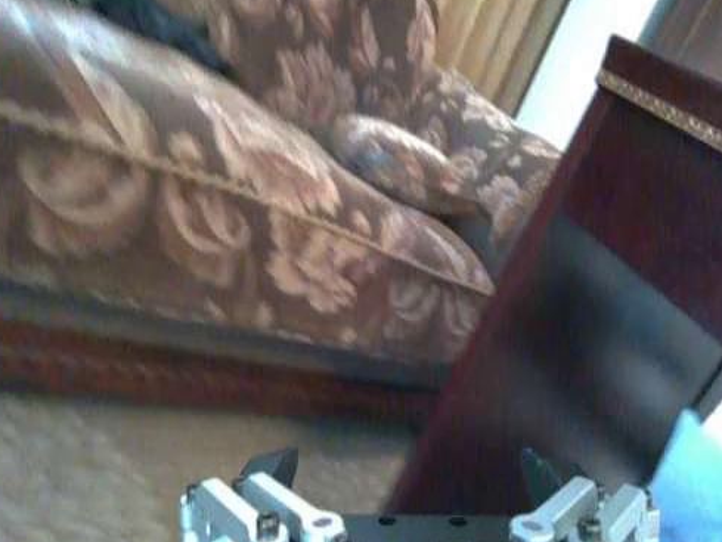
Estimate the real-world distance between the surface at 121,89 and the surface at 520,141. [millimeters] 1069 millimeters
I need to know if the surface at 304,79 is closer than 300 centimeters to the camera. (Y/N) Y
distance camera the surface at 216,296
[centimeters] 75.5 centimeters
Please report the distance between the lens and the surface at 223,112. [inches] 32.7 inches
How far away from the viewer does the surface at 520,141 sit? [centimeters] 138.8 centimeters
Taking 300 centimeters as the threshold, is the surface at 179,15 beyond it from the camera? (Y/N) N
